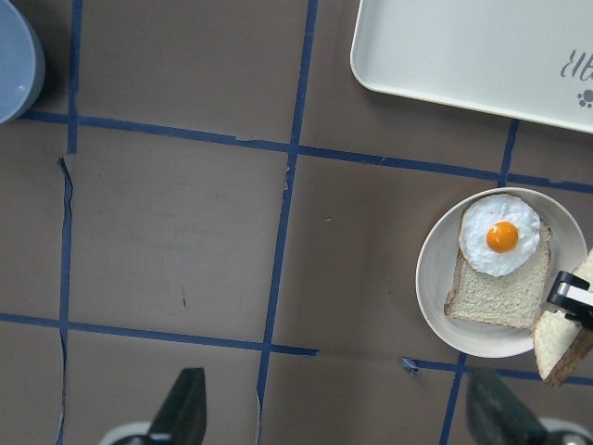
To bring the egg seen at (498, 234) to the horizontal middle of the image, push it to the left.
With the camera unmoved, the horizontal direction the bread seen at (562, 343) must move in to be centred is left.
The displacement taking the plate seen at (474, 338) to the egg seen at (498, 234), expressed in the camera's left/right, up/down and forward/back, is 1 cm right, 13 cm up and 4 cm back.
